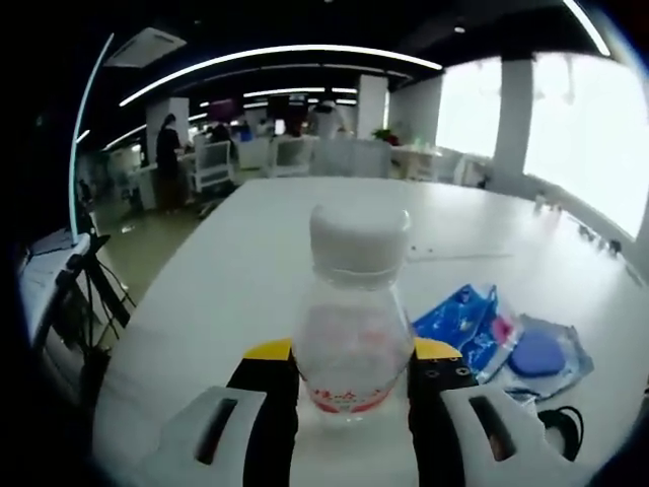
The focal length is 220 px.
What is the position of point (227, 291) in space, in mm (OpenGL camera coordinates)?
(-168, -61, -271)

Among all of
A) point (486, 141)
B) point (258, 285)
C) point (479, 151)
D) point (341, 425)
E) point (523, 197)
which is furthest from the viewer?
point (479, 151)

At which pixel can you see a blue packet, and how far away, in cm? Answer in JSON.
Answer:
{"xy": [464, 323], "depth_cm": 18.6}

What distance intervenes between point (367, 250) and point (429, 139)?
484.6 centimetres

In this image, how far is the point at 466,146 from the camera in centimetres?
290.3

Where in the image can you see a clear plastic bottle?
(351, 314)

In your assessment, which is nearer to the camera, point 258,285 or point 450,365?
point 450,365

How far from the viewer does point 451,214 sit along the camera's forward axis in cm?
58.0

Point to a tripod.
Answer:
(107,296)

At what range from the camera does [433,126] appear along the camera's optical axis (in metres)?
3.701

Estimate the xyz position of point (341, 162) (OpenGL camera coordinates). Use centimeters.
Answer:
(-2.1, 49.1, -115.7)

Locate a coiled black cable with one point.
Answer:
(561, 425)

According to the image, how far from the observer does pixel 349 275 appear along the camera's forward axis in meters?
0.069

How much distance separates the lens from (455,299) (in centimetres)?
22.5

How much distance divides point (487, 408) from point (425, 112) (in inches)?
204.64

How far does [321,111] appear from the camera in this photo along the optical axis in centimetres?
203.2

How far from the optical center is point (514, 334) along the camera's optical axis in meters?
0.170

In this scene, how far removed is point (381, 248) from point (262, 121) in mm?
5665

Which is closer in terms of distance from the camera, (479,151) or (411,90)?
(479,151)

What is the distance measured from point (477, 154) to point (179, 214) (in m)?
4.562

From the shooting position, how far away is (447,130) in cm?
331.8
